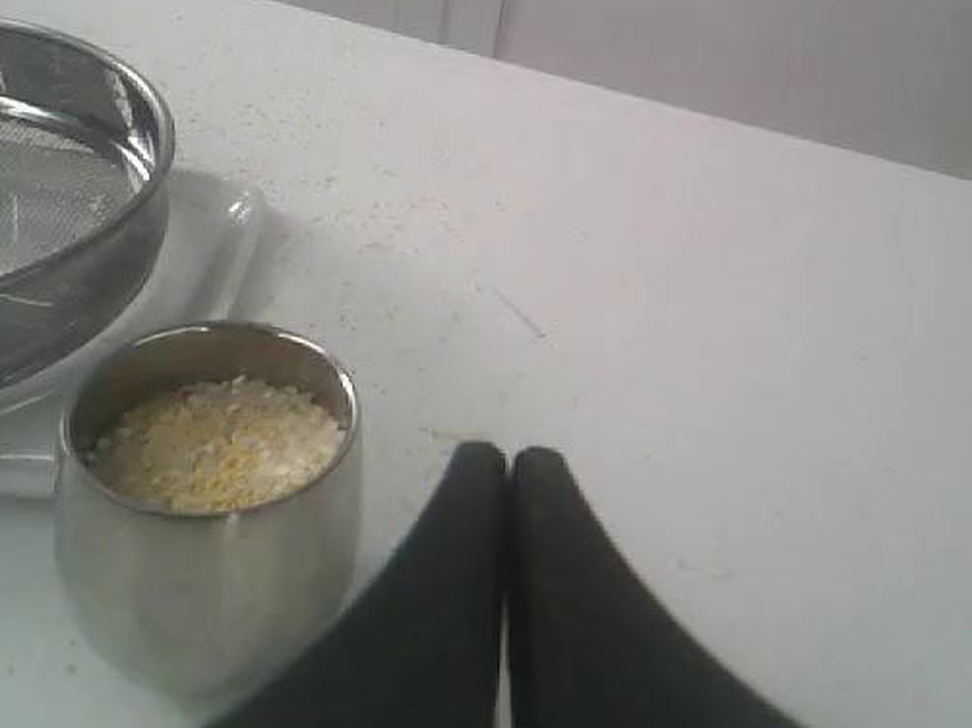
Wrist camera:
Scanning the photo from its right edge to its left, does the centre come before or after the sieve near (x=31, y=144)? before
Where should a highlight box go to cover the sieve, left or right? left
